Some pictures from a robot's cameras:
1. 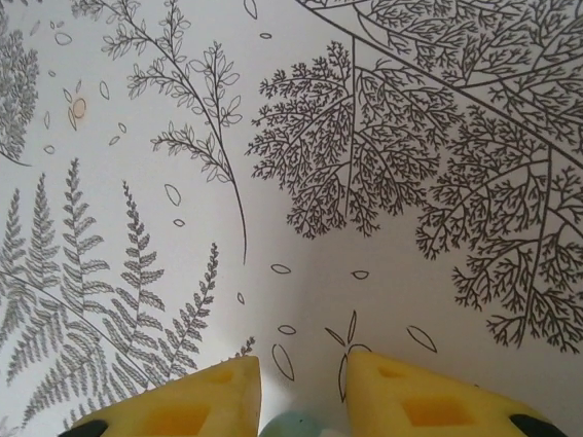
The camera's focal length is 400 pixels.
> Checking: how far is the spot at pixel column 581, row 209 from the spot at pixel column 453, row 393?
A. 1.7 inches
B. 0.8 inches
A.
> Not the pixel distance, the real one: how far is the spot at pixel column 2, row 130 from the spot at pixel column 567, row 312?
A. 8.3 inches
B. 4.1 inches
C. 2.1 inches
A.
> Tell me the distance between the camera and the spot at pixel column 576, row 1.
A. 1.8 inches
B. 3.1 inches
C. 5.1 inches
B.
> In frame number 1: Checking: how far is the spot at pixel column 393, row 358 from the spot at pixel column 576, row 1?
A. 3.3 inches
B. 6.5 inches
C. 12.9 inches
A.
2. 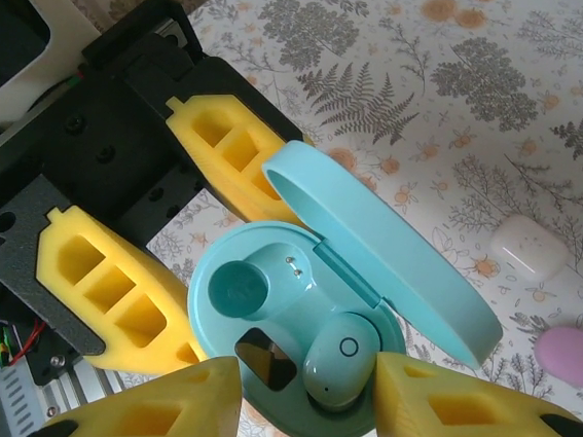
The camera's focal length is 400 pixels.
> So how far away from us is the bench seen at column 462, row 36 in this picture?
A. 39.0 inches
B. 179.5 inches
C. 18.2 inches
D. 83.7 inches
C.
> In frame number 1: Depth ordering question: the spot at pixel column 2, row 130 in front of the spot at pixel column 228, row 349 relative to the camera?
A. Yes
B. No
B.
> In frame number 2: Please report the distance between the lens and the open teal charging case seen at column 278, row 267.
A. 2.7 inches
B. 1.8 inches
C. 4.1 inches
C.
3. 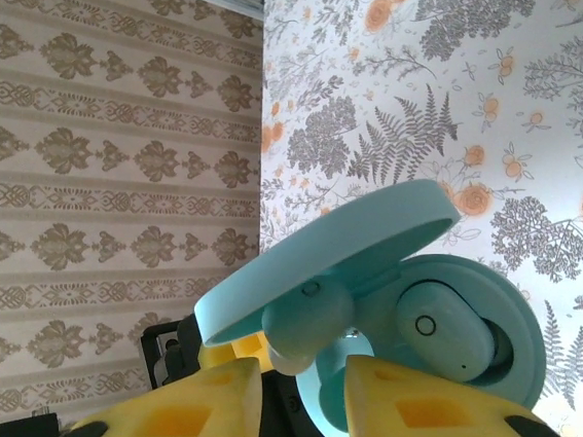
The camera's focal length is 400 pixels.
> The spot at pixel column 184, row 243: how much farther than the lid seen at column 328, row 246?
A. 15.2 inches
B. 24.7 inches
B.
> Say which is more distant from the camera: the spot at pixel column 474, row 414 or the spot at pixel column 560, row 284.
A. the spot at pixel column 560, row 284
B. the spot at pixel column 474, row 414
A.
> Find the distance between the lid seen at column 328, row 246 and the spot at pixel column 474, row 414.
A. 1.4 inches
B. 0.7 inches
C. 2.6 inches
A.
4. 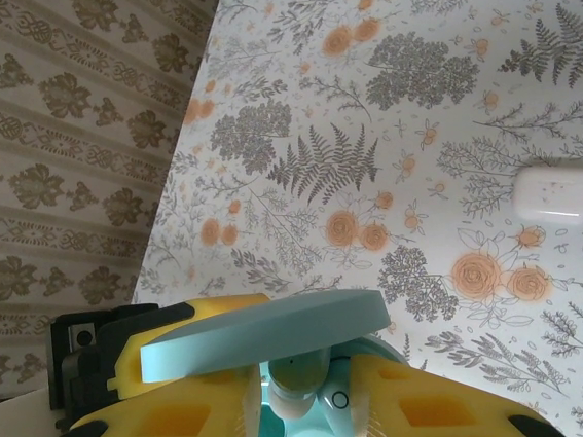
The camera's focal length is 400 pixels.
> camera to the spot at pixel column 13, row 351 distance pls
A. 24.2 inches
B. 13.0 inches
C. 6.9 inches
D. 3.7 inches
A.
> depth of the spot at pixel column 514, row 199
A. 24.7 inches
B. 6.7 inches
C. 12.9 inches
C.
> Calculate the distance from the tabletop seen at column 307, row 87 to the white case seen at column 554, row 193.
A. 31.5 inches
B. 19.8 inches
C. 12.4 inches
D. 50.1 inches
C.
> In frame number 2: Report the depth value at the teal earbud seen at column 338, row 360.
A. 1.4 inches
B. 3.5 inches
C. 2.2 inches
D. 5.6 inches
B.
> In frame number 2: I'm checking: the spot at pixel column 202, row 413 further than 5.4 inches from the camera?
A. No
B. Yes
A.
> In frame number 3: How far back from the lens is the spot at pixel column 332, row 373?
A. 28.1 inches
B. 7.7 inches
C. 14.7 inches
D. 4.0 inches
D.
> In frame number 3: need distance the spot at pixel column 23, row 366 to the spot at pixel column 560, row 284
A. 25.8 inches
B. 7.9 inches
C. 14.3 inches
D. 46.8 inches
A.
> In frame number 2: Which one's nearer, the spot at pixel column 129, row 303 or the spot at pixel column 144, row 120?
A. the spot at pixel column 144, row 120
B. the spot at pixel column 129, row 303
B.
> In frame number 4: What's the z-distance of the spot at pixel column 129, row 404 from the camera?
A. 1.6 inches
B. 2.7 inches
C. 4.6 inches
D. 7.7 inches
B.
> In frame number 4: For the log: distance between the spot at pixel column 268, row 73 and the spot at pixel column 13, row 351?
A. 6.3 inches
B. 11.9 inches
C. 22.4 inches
C.
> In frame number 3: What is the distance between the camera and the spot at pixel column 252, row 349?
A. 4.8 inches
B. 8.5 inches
A.
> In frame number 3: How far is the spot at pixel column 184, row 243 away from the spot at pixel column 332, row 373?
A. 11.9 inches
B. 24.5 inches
B.
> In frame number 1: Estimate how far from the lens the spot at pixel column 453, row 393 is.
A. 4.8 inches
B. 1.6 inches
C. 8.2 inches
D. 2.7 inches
D.
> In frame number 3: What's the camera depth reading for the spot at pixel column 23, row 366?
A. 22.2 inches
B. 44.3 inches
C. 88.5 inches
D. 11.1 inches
A.
